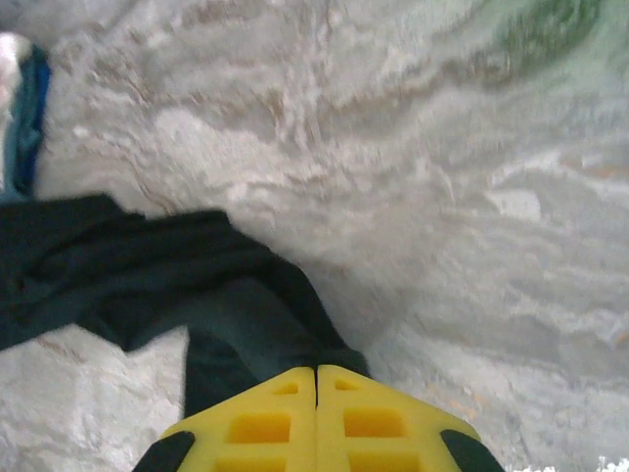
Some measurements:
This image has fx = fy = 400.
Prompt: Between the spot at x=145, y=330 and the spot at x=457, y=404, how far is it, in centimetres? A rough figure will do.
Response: 23 cm

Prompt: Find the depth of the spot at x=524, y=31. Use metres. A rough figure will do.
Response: 0.28 m

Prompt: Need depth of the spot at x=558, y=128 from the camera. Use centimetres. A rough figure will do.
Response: 26 cm

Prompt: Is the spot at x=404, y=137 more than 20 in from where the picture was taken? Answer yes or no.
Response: No

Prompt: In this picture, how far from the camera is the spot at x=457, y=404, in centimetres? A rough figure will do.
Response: 27 cm

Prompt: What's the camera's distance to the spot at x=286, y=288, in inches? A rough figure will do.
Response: 12 in

